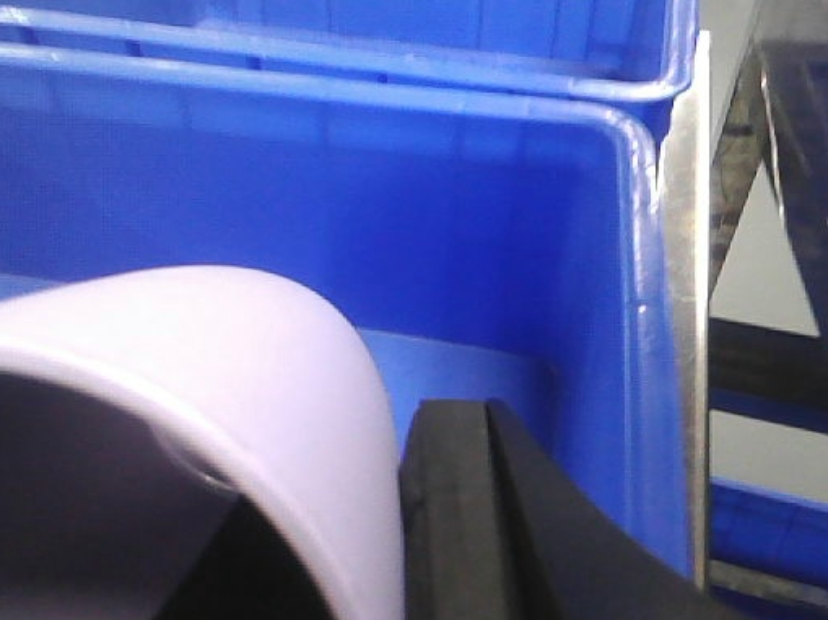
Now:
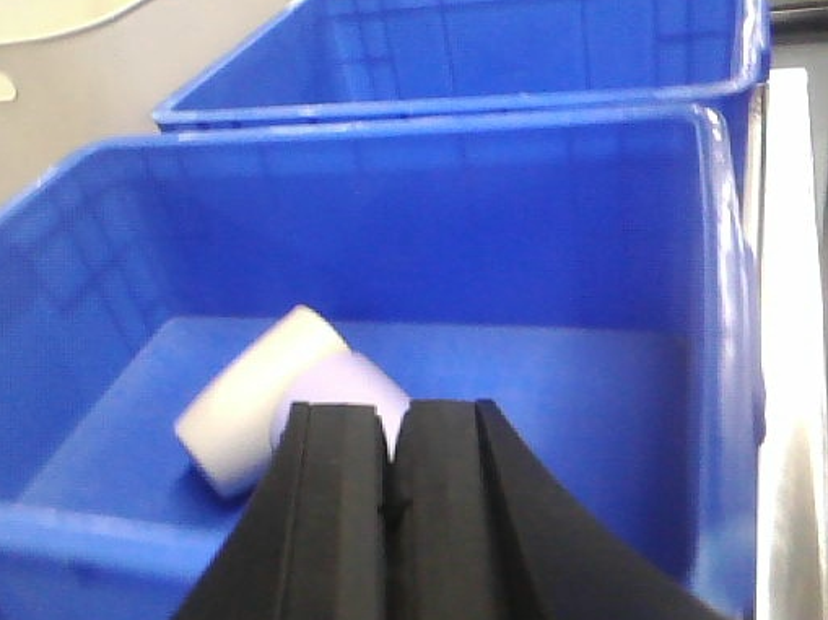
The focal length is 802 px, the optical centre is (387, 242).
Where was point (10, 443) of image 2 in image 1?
out of view
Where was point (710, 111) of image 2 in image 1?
[632, 121]
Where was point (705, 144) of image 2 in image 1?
[626, 168]
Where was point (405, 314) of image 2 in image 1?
hidden
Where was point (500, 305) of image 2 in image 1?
[352, 302]
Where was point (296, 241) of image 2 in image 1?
[101, 198]
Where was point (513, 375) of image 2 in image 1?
hidden
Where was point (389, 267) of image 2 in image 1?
[221, 244]
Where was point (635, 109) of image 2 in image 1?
[546, 105]
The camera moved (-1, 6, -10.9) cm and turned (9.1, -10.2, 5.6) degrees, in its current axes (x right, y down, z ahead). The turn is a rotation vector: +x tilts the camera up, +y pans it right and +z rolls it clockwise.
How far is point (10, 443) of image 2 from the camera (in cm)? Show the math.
Match in image 1: out of view, so can't triangulate
Depth ≈ 50.4 cm
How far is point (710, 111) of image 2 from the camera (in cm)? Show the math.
Match in image 1: (632, 121)
Lens distortion: small
With the camera's turn undone = (632, 121) rotated by (-9.1, 10.2, -5.6) degrees = (786, 213)
Shift in y = 213 − 111 = 102 px
Pixels from centre = 213 − 242 = -29 px
Depth = (focal length × move down − pixels from centre × move ahead) ÷ shift = (802 × 6 − (-29) × (-10.9)) ÷ 102 = (4812 − 316.1) ÷ 102 = 4495.9 ÷ 102 = 44.1 cm
